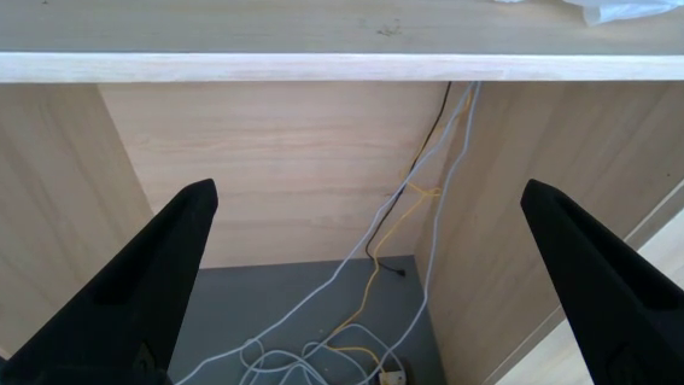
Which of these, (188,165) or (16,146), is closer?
(16,146)

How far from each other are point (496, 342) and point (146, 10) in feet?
2.637

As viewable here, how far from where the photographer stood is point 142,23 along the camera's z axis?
0.272m

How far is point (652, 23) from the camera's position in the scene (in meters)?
0.318

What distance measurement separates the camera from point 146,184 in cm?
94.5

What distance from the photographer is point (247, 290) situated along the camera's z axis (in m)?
1.182

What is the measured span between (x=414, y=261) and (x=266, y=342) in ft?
1.656

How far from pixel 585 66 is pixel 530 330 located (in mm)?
537

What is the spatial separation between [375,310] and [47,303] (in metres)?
0.789

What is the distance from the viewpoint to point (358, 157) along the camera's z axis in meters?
0.964

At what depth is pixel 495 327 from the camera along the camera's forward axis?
0.798 m

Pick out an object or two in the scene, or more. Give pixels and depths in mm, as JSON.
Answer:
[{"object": "desk", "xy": [199, 65], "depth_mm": 260}]

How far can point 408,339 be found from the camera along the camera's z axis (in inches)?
43.61

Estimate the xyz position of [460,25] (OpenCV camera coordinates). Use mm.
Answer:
(86, -120, 299)

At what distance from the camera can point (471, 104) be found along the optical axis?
0.830 m

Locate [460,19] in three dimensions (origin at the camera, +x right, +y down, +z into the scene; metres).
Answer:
(0.088, -0.127, 0.304)

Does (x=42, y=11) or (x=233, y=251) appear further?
(x=233, y=251)

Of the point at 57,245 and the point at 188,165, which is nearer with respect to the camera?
the point at 57,245
